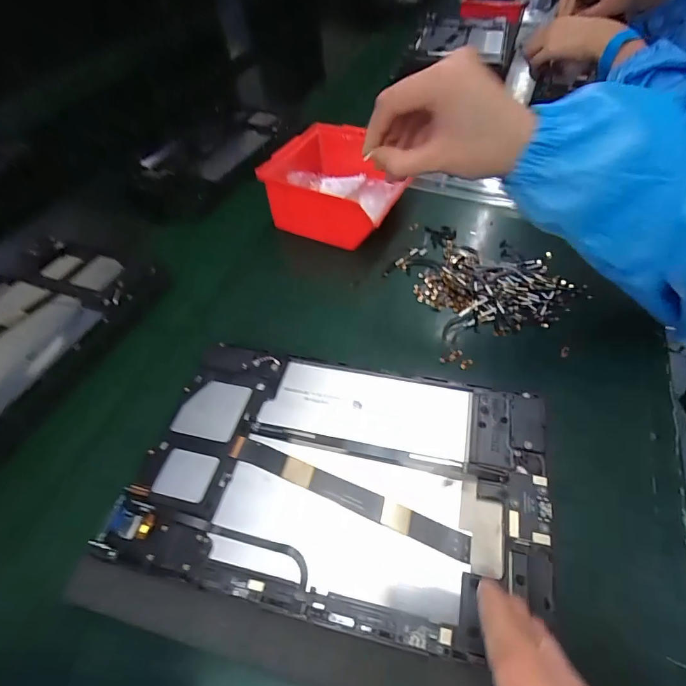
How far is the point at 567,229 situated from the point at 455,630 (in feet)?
0.782

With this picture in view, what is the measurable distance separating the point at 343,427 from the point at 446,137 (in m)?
0.195

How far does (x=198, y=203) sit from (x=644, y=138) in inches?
16.10

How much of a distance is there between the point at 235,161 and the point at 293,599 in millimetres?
479

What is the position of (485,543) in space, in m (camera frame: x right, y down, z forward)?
(0.076, 0.106, 0.212)

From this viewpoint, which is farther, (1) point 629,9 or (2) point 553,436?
(1) point 629,9

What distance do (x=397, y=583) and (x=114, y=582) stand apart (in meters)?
0.146

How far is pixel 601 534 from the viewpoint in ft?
1.067

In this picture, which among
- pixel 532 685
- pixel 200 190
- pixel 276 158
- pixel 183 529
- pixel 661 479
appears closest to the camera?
pixel 532 685

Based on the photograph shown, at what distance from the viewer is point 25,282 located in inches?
15.42

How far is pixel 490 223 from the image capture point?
1.359 feet

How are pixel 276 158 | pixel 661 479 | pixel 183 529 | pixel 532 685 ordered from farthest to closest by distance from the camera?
1. pixel 276 158
2. pixel 661 479
3. pixel 183 529
4. pixel 532 685

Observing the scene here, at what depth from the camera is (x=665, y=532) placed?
0.313m

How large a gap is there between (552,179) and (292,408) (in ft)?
0.723

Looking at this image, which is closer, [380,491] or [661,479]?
[380,491]

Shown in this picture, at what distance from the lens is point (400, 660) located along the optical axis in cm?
18.8

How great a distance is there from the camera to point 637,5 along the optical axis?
584 millimetres

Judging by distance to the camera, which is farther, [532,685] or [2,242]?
[2,242]

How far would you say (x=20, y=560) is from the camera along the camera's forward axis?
0.767ft

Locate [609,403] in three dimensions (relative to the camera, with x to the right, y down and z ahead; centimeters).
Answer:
(23.5, 5.2, 34.2)

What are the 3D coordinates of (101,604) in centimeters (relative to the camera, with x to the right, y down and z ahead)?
(-12.1, 13.1, 21.1)

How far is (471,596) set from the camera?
0.646 feet

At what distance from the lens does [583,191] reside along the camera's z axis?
0.234 metres
